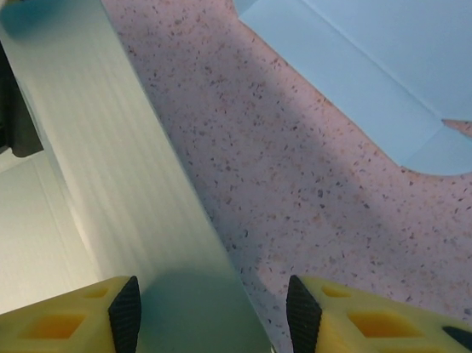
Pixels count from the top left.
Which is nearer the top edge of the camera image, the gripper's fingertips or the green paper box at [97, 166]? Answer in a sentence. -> The green paper box at [97, 166] is nearer the top of the camera image than the gripper's fingertips.
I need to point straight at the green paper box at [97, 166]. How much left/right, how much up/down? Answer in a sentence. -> Depth aside, aligning with the green paper box at [97, 166] needs a move of 38 mm to the left and 24 mm up.
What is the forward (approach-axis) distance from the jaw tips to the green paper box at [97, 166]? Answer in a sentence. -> Projected onto the approach axis, the distance from the fingertips to the green paper box at [97, 166] comes to 31 mm.
